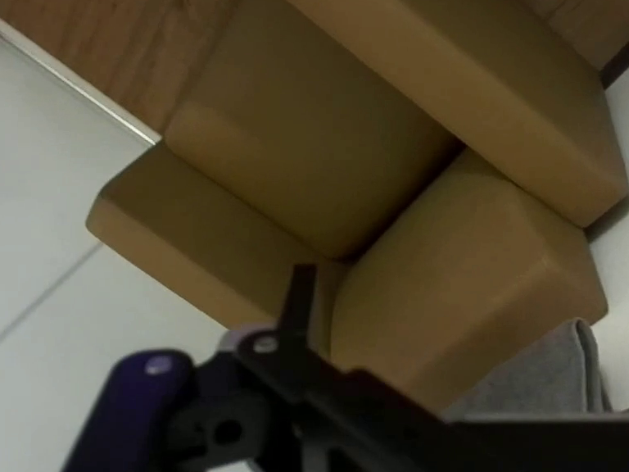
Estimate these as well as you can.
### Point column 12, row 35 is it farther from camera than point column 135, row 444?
yes

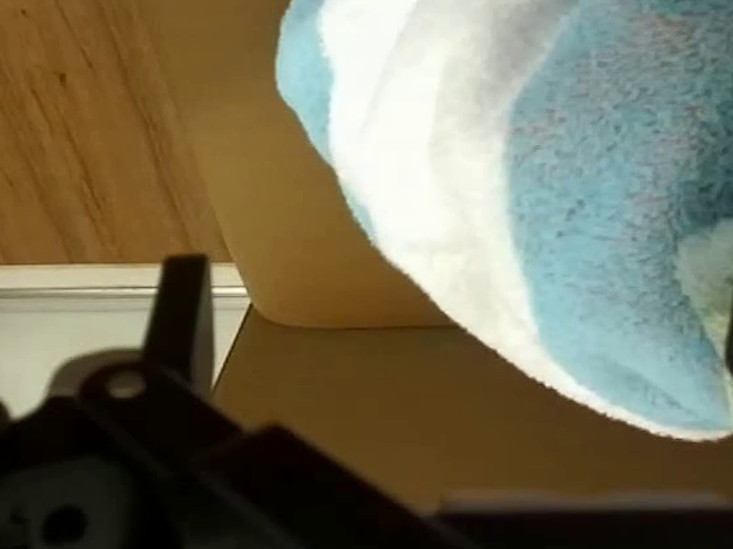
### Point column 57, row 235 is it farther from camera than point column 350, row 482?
yes

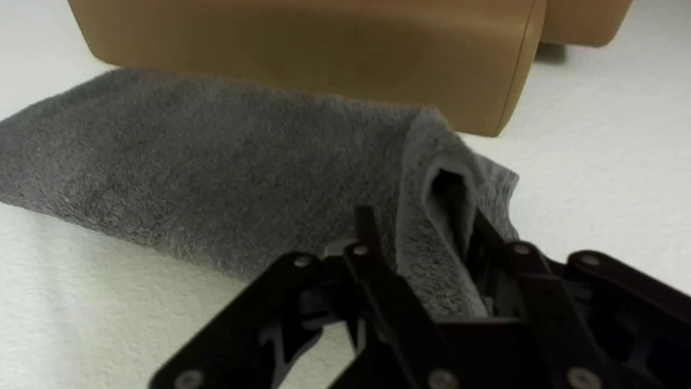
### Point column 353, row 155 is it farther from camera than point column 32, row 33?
no

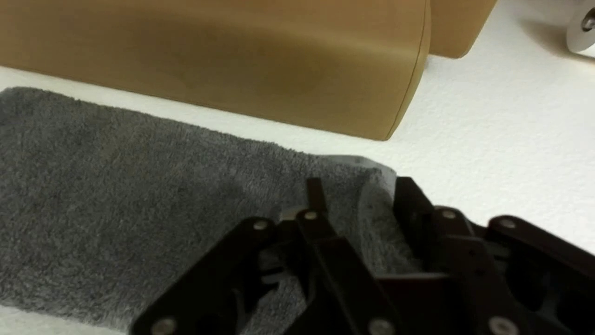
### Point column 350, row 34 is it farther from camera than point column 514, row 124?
no

